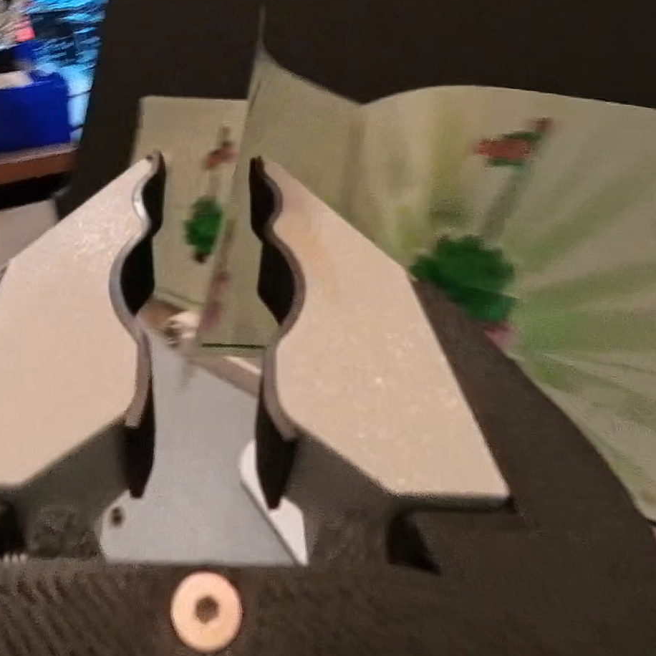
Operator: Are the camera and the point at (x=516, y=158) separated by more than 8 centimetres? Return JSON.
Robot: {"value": true}
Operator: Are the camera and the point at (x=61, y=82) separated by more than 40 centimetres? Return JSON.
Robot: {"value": true}
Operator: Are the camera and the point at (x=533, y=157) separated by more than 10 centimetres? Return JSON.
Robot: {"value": true}
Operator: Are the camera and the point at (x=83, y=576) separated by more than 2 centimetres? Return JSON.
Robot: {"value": true}
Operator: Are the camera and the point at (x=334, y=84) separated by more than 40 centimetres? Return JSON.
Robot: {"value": false}
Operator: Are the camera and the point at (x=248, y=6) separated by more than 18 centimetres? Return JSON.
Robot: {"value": true}
